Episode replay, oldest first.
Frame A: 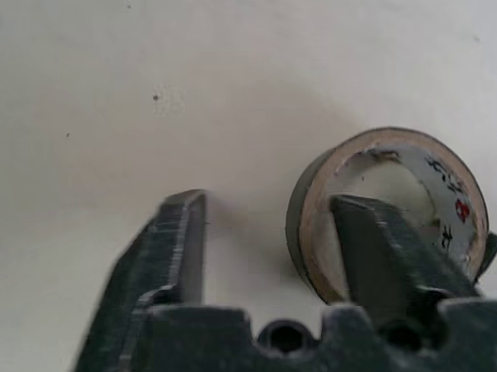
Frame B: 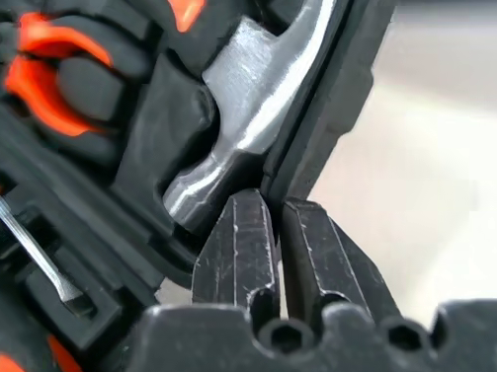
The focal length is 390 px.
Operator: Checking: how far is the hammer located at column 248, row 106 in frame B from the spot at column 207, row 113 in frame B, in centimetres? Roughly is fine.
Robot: 1 cm
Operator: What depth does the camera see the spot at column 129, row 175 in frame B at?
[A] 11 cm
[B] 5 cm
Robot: [A] 11 cm
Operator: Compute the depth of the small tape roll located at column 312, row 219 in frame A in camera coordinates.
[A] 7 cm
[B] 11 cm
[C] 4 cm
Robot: [B] 11 cm
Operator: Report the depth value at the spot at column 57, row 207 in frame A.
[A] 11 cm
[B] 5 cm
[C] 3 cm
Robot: [A] 11 cm
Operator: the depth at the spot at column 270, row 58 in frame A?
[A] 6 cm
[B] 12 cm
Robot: [B] 12 cm
